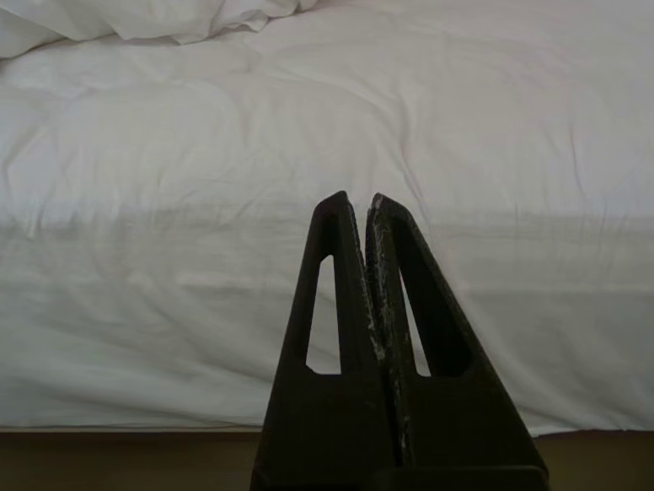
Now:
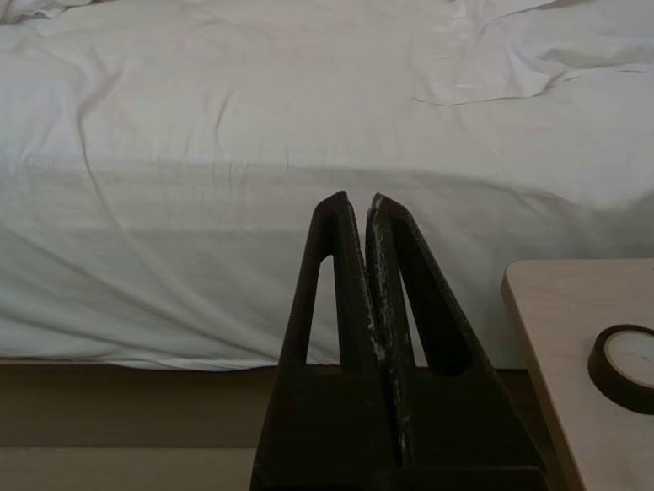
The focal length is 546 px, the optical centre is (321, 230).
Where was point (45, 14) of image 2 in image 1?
[250, 27]
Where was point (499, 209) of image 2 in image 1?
out of view
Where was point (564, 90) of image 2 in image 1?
out of view
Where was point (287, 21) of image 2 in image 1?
[540, 37]
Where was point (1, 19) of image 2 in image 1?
[208, 33]
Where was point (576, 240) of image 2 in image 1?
out of view
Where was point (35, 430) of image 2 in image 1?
[209, 483]
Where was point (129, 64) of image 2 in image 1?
[412, 90]
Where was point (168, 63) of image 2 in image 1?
[458, 89]
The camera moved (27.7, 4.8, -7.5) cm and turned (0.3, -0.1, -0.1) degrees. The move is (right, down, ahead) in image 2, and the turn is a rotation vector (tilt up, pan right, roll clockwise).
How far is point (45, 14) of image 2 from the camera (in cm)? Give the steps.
In image 1: (250, 27)
Lens distortion: small
Without the rotation = (250, 27) rotated by (-0.3, 0.1, 0.1) degrees = (251, 30)
Shift in x = 251 - 45 = 206 px
Pixels from centre = 251 - 321 = -70 px
Depth = (focal length * move right - pixels from centre * move ahead) / shift = (546 * 27.7 - (-70) * (-7.5)) / 206 = (15124.2 - 525) / 206 = 14599.2 / 206 = 70.9 cm
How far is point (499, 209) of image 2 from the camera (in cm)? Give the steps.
In image 1: out of view, so can't triangulate
Depth ~ 44.8 cm
